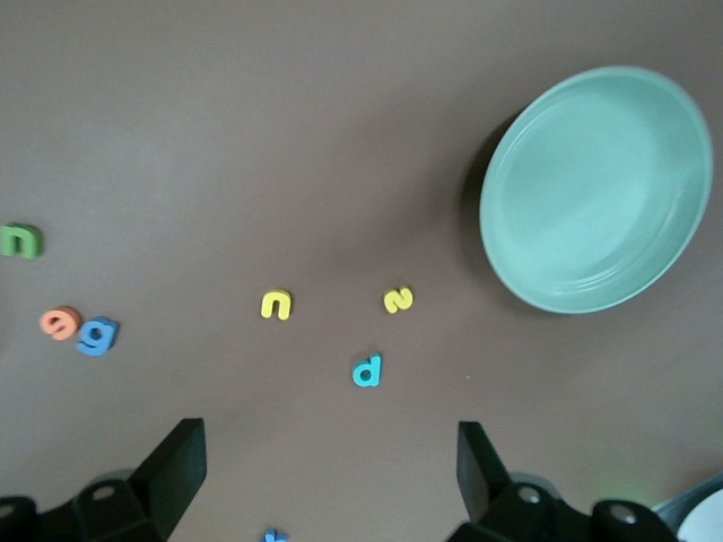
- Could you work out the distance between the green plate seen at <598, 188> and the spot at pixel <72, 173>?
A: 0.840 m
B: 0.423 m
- B
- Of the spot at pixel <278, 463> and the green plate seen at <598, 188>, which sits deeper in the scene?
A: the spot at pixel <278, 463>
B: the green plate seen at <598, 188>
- A
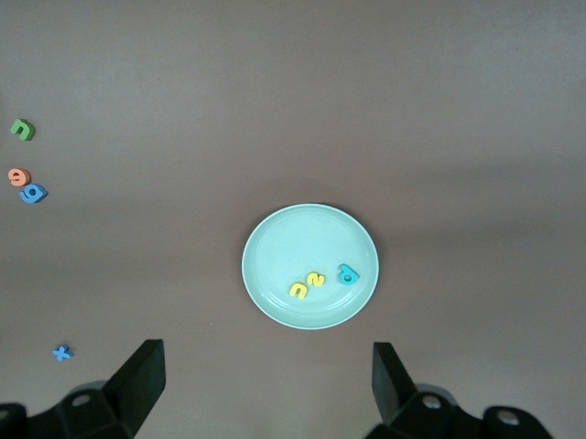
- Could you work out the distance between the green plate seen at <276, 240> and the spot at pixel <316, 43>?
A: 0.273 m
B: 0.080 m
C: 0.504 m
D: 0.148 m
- A
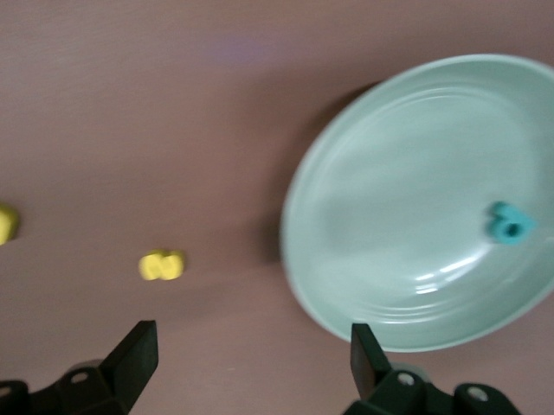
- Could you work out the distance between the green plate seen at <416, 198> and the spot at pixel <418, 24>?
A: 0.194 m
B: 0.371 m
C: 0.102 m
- C
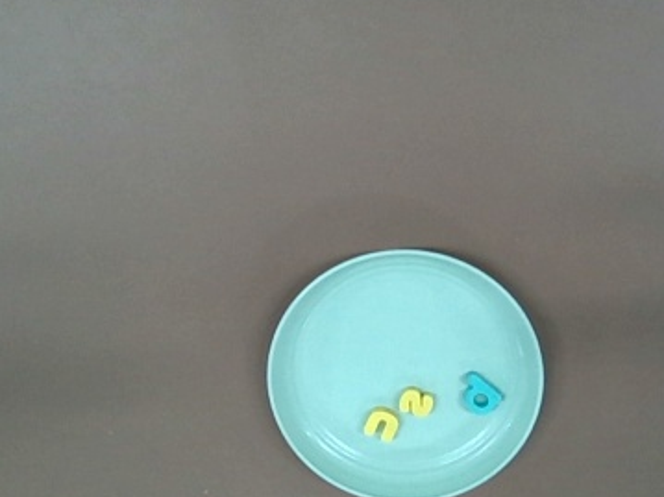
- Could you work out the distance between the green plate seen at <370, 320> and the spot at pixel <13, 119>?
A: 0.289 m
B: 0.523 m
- A
